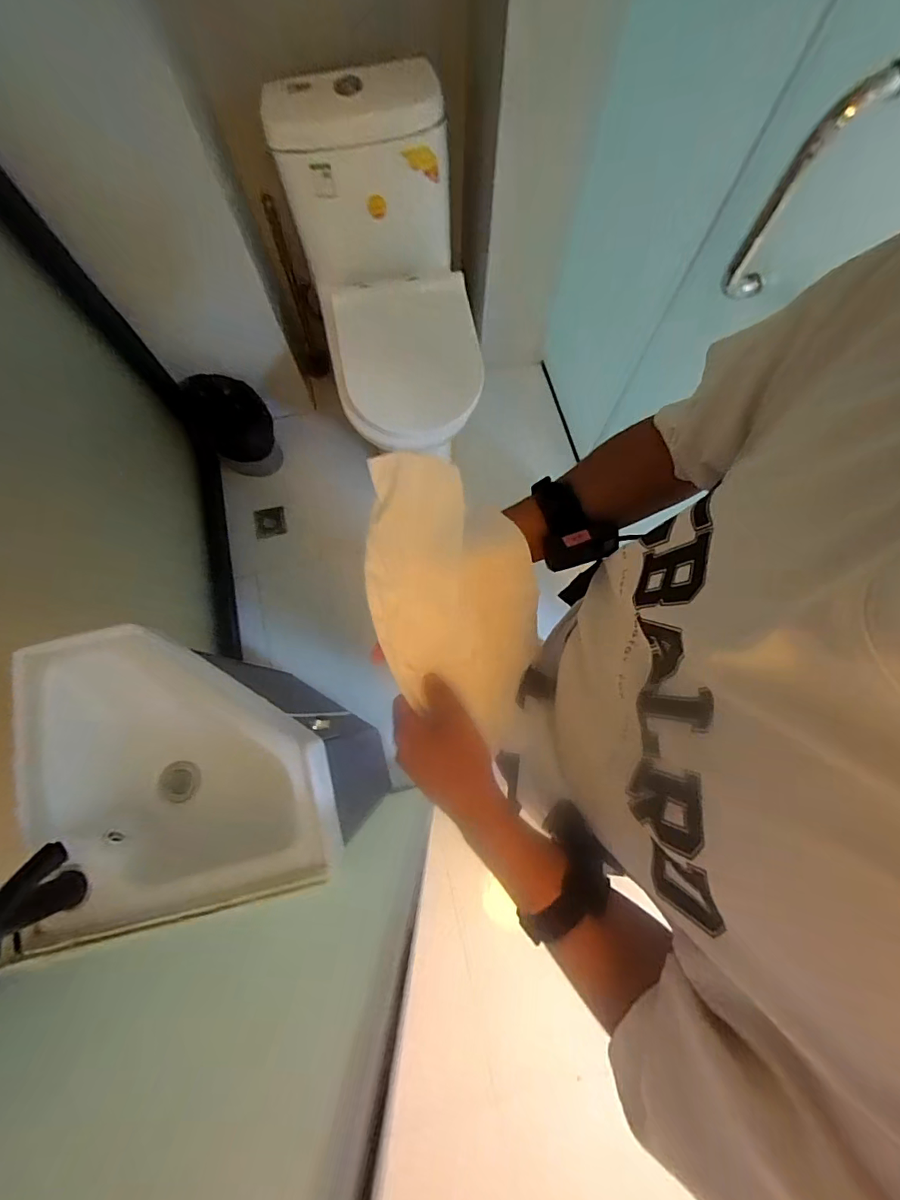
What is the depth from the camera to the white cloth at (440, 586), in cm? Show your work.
Edges: (375, 458), (495, 753)
Physical size across the line of sight ~ 28.9 cm
Size in pixels = sqrt((495 - 375)**2 + (753 - 458)**2) = 318 px
Focal length ~ 490 px
Depth = focal length * physical size / size in pixels = 490 * 28.9 / 318 = 44.5 cm
